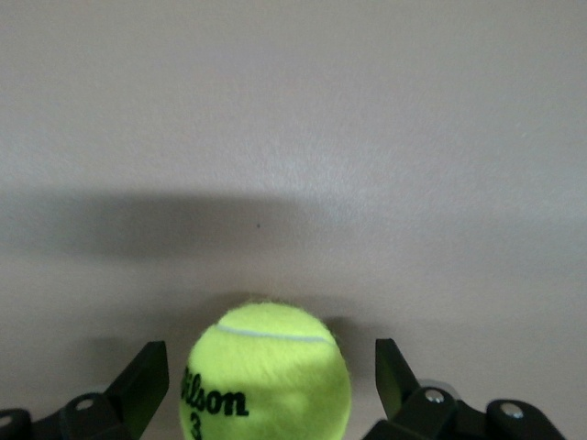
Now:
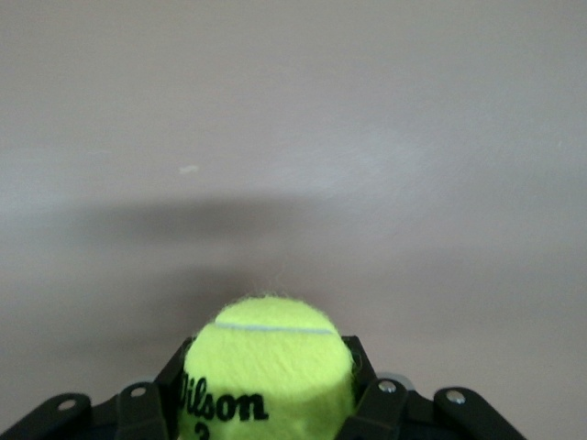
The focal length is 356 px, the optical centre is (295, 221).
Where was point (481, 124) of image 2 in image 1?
[409, 75]
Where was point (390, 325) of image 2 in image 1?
hidden
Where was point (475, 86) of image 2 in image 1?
[406, 17]
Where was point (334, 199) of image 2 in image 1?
[162, 154]
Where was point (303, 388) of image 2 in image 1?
moved
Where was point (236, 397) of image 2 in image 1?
moved
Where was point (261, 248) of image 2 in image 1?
[30, 218]
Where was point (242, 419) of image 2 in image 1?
moved
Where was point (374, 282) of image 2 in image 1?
[212, 298]
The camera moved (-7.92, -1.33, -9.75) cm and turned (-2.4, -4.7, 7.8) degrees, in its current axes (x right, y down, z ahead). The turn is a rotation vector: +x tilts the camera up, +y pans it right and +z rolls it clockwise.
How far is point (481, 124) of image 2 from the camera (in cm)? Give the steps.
Match in image 1: (409, 75)
Lens distortion: small
Without the rotation = (409, 75) rotated by (2.4, 4.7, -7.8) degrees = (421, 36)
Shift in y = 36 - 124 = -88 px
Pixels from centre = 36 - 221 = -185 px
Depth = (focal length * move down - pixels from centre * move ahead) / shift = (356 * (-1.33) - (-185) * (-9.75)) / (-88) = (-473.48 - 1803.75) / (-88) = -2277.23 / (-88) = 25.9 cm
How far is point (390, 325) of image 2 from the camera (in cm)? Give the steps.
Match in image 1: hidden, so can't triangulate
Depth by eye ≈ 26.7 cm
